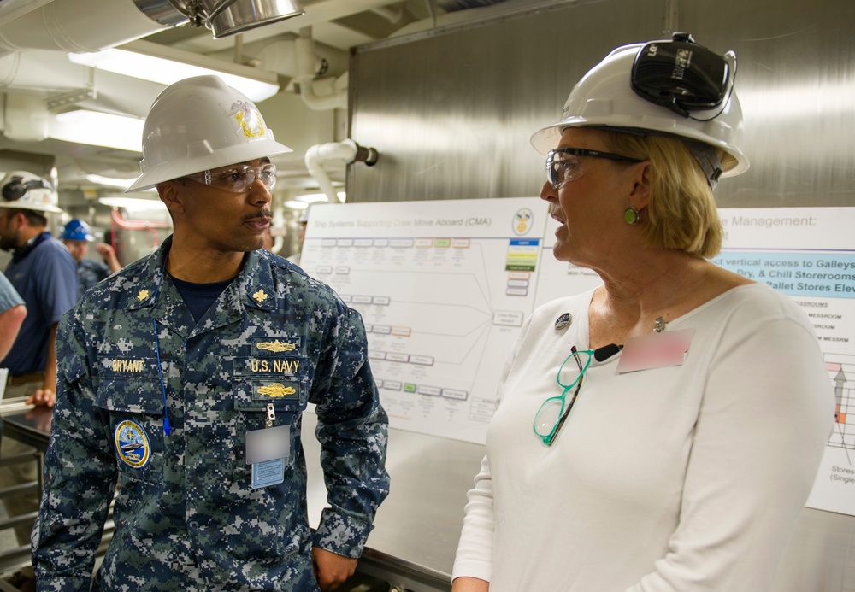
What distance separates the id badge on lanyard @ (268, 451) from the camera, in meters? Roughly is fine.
Approximately 1.44 meters.
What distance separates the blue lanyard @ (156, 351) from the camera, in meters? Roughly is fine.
Approximately 1.45 meters.
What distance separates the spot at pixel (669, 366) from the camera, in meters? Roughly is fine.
Approximately 1.10 meters.
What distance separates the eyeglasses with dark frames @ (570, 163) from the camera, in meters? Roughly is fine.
Approximately 1.23 meters.
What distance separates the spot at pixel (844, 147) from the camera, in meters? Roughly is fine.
Approximately 1.86 meters.
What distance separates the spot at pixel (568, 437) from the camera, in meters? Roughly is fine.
Approximately 1.14 meters.
